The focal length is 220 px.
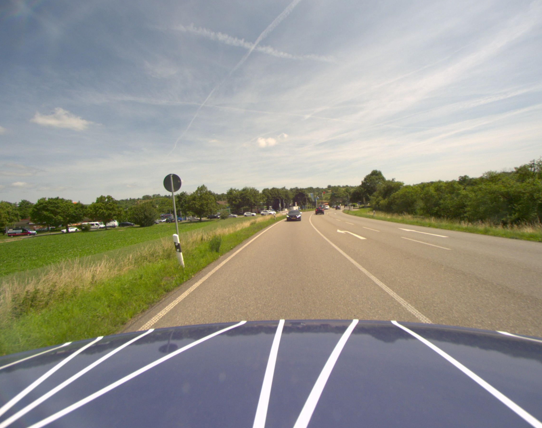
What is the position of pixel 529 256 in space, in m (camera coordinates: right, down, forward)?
(7.90, 1.30, 6.22)

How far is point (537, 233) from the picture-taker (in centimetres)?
944

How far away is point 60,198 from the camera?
59558 mm

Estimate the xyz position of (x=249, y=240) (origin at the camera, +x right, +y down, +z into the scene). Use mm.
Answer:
(-1151, 1449, 11925)

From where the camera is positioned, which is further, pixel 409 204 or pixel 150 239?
pixel 409 204

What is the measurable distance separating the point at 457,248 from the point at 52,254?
31.4 m

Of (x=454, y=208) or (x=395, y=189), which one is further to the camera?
(x=395, y=189)

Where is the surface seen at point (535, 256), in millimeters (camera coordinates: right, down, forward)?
(8154, 1302, 6267)

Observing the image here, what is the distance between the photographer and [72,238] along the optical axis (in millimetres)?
41086

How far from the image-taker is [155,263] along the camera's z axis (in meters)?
7.81

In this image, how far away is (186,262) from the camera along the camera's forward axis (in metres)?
6.63

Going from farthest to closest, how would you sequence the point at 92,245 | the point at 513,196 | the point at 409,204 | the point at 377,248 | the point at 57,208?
the point at 57,208 → the point at 409,204 → the point at 92,245 → the point at 513,196 → the point at 377,248

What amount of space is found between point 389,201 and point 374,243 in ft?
144

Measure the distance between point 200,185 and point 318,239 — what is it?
6180 centimetres

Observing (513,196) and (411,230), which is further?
(513,196)

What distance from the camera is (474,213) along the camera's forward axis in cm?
1879

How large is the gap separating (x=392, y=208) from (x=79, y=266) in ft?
151

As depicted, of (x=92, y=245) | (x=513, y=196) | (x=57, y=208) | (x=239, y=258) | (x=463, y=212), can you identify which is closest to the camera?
(x=239, y=258)

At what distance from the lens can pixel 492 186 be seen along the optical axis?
52.3 ft

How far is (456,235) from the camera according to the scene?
1106 centimetres

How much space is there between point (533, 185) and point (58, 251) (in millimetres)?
44661

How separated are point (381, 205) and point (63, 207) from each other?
279 feet

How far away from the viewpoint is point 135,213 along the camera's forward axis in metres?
63.1
